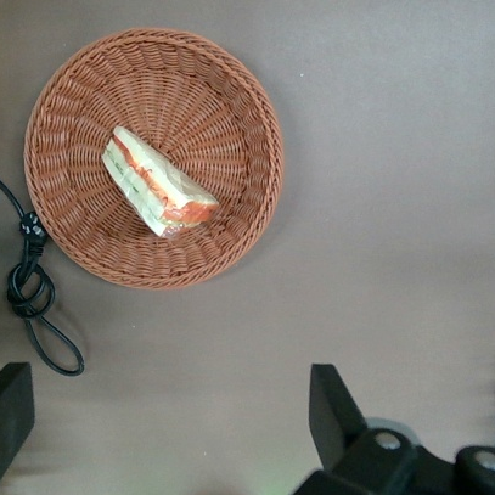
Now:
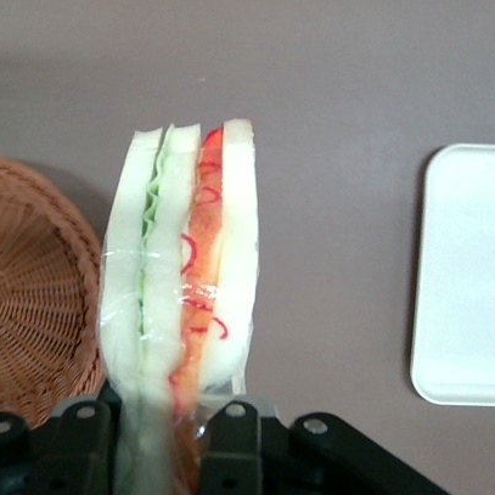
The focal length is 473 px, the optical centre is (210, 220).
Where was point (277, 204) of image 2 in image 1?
[398, 54]
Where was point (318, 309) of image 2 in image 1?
[437, 141]
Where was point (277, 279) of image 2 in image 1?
[402, 118]
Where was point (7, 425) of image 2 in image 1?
on the gripper
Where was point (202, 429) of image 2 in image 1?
moved
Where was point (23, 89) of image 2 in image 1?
out of view
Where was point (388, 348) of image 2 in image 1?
out of view
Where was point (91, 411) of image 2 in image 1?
on the gripper
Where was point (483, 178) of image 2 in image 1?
out of view
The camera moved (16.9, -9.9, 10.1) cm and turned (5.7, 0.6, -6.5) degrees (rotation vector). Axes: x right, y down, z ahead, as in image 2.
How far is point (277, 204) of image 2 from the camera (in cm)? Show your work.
Same point in image 1: (398, 54)
Lens distortion: small
Without the rotation = (398, 54) rotated by (-5.7, -0.6, 6.5) degrees = (402, 127)
Parallax in x = 402 − 277 = 125 px
Pixels from centre = 402 − 210 = 192 px
Depth = (focal length × move right − pixels from centre × move ahead) / parallax = (473 × 16.9 − 192 × 10.1) / 125 = (7993.7 − 1939.2) / 125 = 6054.5 / 125 = 48.4 cm
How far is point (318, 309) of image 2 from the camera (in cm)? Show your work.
Same point in image 1: (437, 141)
Lens distortion: small
Without the rotation = (437, 141) rotated by (-5.7, -0.6, 6.5) degrees = (434, 214)
Parallax in x = 434 − 318 = 116 px
Pixels from centre = 434 − 210 = 224 px
Depth = (focal length × move right − pixels from centre × move ahead) / parallax = (473 × 16.9 − 224 × 10.1) / 116 = (7993.7 − 2262.4) / 116 = 5731.3 / 116 = 49.4 cm
